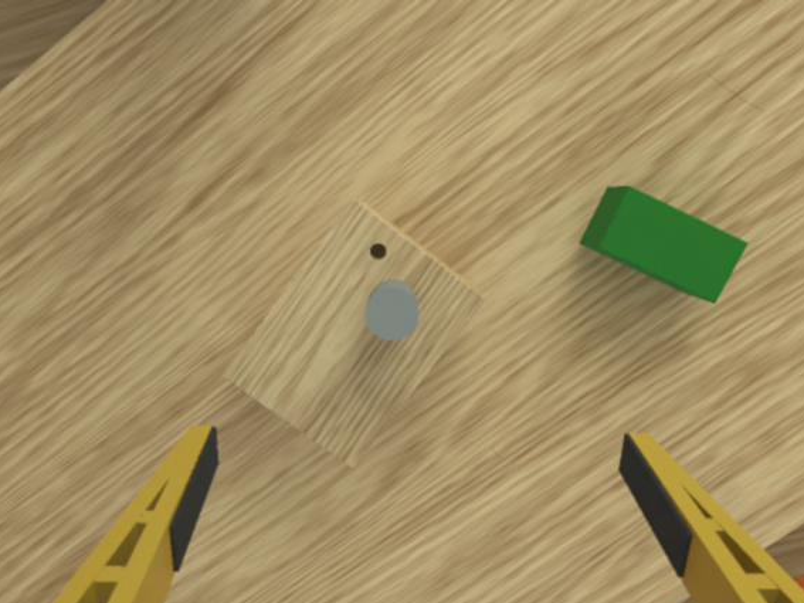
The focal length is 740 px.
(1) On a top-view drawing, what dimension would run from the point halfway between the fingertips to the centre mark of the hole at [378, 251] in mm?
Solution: 26
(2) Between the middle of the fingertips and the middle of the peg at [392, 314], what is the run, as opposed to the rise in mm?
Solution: 7
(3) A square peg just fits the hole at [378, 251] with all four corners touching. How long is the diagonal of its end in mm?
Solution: 7
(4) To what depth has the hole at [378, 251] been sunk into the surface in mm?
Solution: 12
